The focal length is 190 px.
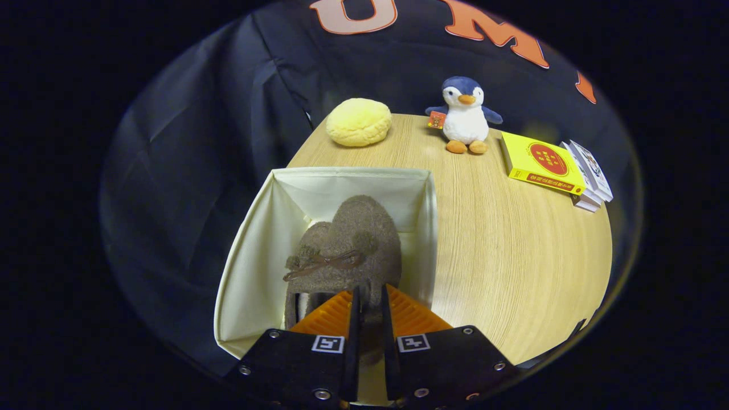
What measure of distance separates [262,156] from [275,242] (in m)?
0.729

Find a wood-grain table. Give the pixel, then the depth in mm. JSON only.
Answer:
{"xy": [512, 256], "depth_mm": 269}

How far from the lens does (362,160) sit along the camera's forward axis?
44.5 cm

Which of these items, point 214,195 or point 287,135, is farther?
point 287,135

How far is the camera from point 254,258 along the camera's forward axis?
192mm

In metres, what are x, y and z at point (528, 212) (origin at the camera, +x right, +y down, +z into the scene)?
(0.347, -0.001, 0.304)

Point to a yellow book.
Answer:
(541, 164)

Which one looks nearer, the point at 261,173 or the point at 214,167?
the point at 214,167

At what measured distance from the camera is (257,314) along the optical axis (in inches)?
7.05

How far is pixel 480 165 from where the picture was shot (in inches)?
15.31

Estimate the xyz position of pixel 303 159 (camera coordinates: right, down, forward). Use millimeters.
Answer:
(-187, -170, 482)

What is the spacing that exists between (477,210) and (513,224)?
0.293ft

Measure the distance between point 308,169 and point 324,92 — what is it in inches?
29.77

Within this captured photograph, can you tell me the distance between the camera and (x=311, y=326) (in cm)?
8.2

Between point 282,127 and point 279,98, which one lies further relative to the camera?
point 282,127

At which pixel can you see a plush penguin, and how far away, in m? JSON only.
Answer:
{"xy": [465, 117], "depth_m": 0.347}

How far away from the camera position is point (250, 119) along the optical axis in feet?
1.961

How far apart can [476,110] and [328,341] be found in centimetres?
51.4

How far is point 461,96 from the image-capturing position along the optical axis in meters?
0.296

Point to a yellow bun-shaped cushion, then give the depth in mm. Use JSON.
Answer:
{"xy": [358, 122], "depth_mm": 383}

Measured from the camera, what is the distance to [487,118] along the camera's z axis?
335 mm
